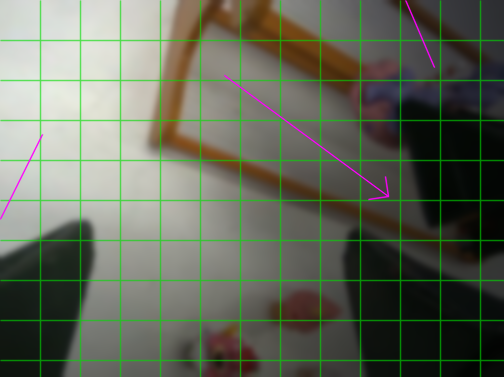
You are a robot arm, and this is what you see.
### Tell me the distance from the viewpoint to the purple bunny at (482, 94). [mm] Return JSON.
{"estimate_mm": 419}

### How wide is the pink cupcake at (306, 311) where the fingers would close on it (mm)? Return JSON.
{"estimate_mm": 37}

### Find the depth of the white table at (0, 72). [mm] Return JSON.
{"estimate_mm": 375}

